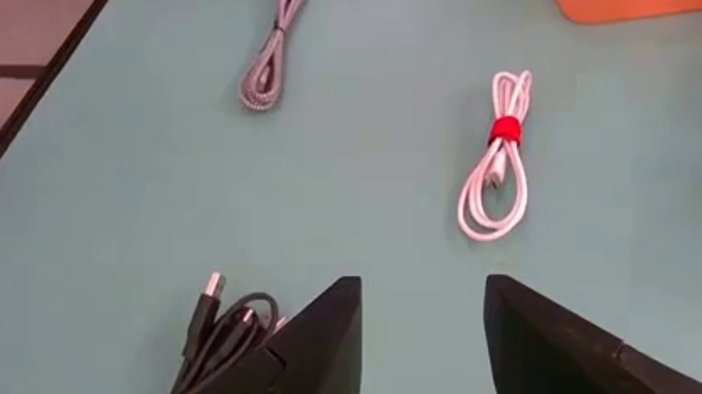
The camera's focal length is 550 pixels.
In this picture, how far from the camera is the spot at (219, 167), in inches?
about 14.6 in
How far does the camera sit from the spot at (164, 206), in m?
about 0.356 m
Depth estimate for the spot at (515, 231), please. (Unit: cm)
about 30.8 cm
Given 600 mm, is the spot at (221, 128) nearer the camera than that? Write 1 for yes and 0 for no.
1
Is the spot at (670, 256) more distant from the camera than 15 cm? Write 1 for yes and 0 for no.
1
